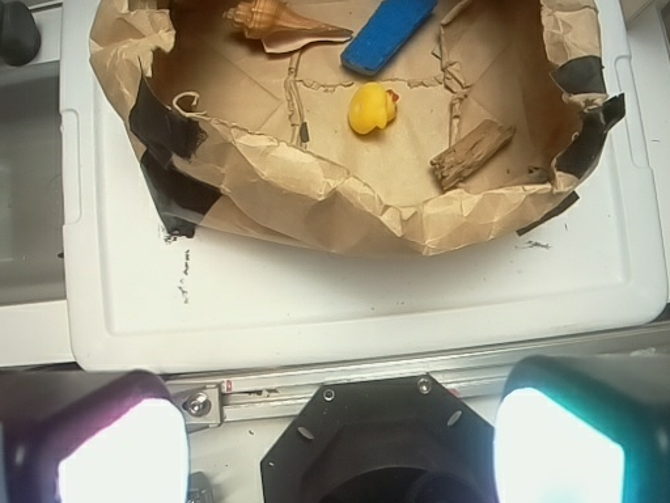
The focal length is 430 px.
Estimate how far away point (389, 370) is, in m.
0.282
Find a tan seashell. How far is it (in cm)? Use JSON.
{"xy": [264, 16], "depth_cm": 27.4}
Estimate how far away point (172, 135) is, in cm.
18.0
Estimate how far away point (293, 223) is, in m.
0.196
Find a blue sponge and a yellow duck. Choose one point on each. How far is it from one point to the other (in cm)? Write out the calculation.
Blue sponge: at (398, 16), depth ≈ 27.9 cm
Yellow duck: at (372, 108), depth ≈ 27.4 cm
Offset across the image ≈ 6.6 cm
Depth offset = 27.9 - 27.4 = 0.5 cm
Total distance = sqrt(offset across the image^2 + depth offset^2) = sqrt(6.6^2 + 0.5^2) = 6.6 cm
